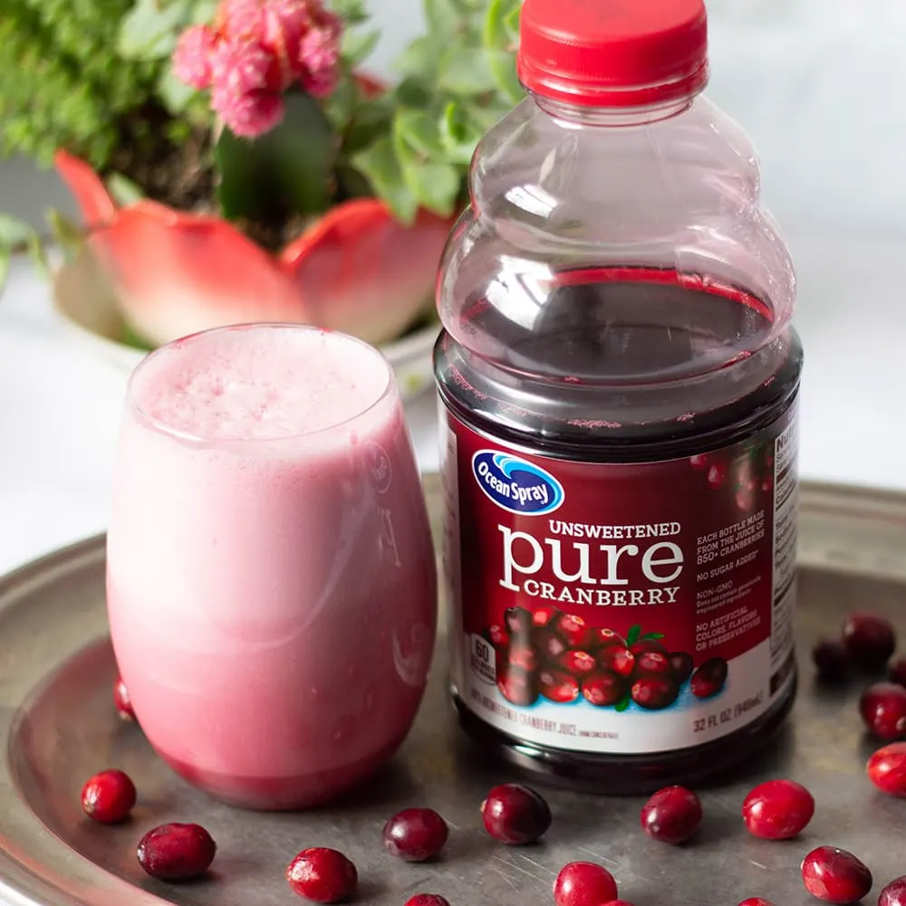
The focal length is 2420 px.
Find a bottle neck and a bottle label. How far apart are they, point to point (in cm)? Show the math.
Bottle neck: pixel (612, 112), depth: about 59.0 cm
Bottle label: pixel (621, 590), depth: about 60.4 cm
Offset across the image: about 11.7 cm
Depth offset = 60.4 - 59.0 = 1.4 cm
Straight-line distance = sqrt(offset across the image^2 + depth offset^2) = sqrt(11.7^2 + 1.4^2) = 11.8 cm
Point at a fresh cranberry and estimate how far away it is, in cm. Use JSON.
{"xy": [176, 852], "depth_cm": 60.7}
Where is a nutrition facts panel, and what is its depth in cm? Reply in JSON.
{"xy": [784, 541], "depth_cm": 62.7}
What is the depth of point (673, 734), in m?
0.624
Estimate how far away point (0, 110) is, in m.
0.832
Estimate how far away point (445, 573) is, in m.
0.644
